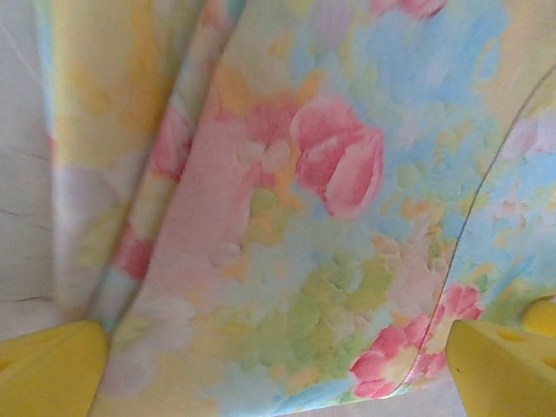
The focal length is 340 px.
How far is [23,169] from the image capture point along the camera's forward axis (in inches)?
3.27

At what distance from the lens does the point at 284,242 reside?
0.112 metres

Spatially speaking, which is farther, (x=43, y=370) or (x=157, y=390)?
(x=157, y=390)

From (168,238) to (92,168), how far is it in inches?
1.06

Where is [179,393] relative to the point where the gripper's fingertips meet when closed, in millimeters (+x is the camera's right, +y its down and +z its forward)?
(-31, 25, 17)

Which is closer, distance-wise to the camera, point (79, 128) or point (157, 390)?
point (79, 128)

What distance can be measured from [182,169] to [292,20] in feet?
0.159

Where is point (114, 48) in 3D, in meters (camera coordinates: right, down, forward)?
(-0.037, -0.038, 0.079)

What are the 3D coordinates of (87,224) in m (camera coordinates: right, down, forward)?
(-0.051, 0.004, 0.093)

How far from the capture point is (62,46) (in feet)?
0.251

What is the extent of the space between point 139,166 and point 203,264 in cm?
3.4

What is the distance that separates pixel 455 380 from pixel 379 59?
9.2cm

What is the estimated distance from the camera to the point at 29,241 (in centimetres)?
9.0

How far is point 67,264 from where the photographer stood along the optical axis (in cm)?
9.5

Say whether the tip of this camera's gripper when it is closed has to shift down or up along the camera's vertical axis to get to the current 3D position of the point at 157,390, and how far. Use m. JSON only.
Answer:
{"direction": "down", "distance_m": 0.022}

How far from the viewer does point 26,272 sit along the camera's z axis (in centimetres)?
9.2

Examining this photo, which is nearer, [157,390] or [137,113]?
[137,113]

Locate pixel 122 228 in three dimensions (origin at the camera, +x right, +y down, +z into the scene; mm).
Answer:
(-42, 5, 95)

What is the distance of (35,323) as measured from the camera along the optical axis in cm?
9.8

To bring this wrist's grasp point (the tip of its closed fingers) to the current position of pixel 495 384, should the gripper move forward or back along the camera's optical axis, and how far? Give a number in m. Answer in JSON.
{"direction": "back", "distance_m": 0.018}

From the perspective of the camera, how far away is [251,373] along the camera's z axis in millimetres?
119

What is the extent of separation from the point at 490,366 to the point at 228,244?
7.3 cm

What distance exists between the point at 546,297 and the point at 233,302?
0.171m

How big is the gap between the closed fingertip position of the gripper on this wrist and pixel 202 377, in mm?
37

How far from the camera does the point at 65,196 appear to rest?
3.44 inches
